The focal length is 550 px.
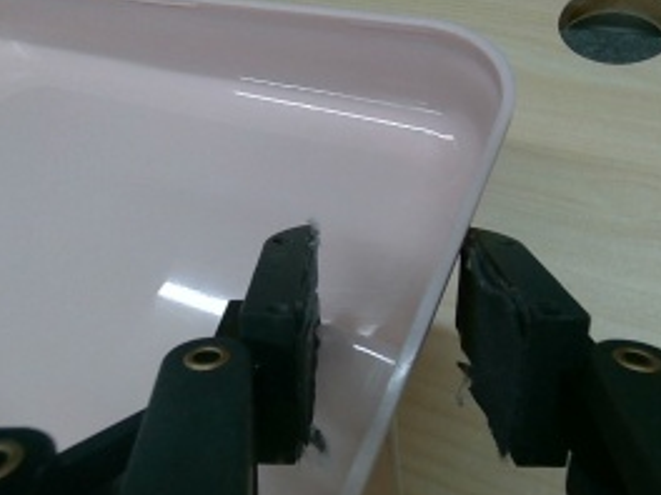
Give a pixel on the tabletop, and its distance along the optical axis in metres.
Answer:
(619, 21), 0.248 metres

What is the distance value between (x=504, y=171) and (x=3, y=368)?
0.19 m

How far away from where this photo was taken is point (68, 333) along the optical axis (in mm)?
161

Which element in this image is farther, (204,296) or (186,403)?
(204,296)

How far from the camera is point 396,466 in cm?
18.3

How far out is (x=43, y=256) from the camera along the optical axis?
0.562 ft

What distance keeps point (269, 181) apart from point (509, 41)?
149 mm

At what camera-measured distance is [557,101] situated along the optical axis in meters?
0.23

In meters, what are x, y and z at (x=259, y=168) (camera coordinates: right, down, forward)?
(-0.022, -0.025, 0.170)

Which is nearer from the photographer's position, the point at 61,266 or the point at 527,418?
the point at 527,418

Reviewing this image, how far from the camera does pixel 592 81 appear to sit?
0.23m

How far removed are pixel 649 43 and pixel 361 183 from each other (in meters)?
0.17

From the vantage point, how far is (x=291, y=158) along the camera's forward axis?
0.17m

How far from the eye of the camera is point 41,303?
165mm

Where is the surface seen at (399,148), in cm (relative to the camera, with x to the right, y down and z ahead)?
(2.1, -3.0, 16.3)

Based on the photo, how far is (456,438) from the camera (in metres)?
0.18

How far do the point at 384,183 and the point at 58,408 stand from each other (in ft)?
0.36

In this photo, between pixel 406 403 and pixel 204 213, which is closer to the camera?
pixel 204 213
